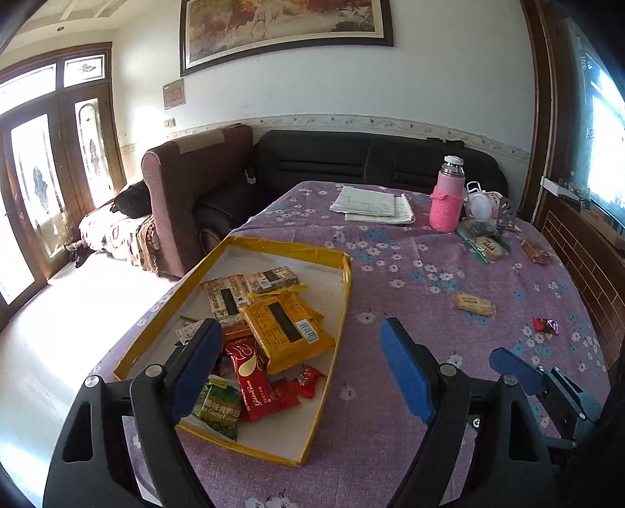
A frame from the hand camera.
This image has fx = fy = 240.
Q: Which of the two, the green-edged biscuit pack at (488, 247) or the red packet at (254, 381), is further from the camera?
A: The green-edged biscuit pack is deeper.
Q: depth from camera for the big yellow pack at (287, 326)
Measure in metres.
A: Its depth is about 0.259 metres.
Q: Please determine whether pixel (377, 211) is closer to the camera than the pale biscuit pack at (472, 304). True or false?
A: False
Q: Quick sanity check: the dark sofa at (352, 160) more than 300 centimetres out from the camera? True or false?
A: False
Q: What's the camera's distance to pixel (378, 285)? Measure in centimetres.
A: Close to 38.6 centimetres.
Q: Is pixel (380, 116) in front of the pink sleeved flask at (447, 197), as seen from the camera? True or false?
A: False
